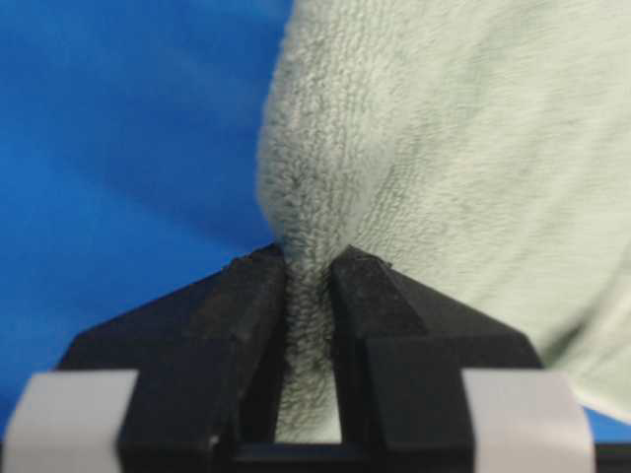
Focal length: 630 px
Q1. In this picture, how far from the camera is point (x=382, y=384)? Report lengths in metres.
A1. About 0.085 m.

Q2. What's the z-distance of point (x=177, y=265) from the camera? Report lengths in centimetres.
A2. About 29.8 cm.

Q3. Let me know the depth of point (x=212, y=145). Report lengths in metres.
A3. About 0.282 m.

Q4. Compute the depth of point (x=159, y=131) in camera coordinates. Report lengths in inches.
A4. About 11.1 in.

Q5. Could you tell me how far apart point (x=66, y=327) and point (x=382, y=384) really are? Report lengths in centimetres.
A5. About 26.1 cm.

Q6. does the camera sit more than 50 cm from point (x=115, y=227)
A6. No.

